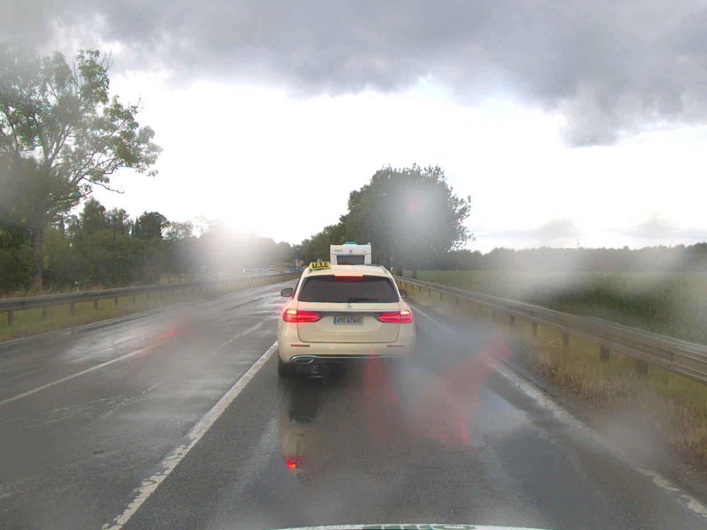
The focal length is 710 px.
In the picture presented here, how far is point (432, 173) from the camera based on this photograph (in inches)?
2855

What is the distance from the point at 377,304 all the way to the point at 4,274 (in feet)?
154

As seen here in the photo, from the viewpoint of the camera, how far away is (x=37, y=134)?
28748mm

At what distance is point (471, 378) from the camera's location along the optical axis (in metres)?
8.58

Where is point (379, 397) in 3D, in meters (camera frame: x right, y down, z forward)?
(0.30, 1.47, 8.33)

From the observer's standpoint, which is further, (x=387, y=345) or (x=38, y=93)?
(x=38, y=93)

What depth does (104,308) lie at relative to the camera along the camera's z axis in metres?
26.0

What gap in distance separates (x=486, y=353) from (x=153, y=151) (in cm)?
2403

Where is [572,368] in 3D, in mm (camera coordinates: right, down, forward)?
(2831, 1276, 9109)

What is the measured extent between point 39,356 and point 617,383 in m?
9.40

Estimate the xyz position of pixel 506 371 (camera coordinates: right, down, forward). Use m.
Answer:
(2.20, 1.46, 10.20)

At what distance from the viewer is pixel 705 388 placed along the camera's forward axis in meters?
7.31

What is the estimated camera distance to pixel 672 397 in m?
7.32

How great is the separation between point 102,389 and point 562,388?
18.4 ft

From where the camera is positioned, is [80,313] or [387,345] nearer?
[387,345]

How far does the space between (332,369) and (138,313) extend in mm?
17682

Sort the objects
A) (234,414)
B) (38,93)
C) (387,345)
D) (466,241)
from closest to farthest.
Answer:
1. (234,414)
2. (387,345)
3. (38,93)
4. (466,241)

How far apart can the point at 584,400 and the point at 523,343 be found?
381 cm

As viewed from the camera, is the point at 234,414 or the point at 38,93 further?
the point at 38,93

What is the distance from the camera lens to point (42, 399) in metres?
8.29

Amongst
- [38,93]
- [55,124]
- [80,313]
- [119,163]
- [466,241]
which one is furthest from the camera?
[466,241]

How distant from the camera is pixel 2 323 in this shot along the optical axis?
19277 mm

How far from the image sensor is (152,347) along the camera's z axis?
13429 millimetres
